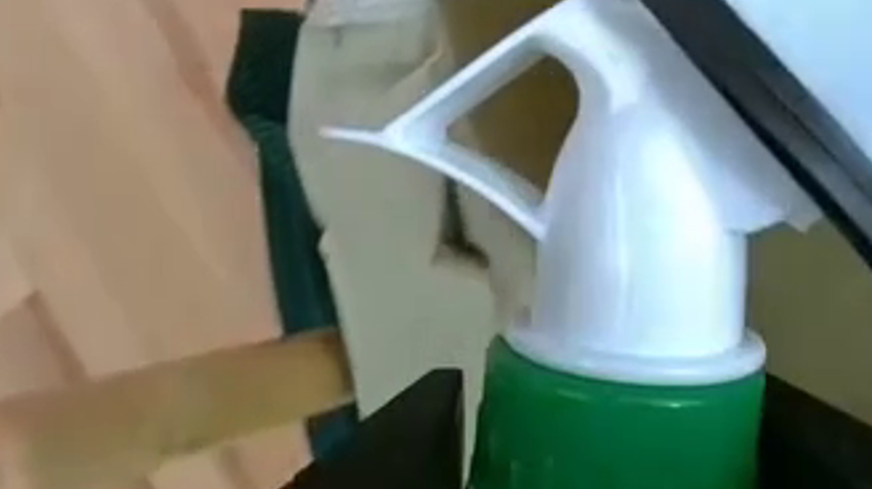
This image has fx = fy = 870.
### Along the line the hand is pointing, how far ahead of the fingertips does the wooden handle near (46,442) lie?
1.0 centimeters more.

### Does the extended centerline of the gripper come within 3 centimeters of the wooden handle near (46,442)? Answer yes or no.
No

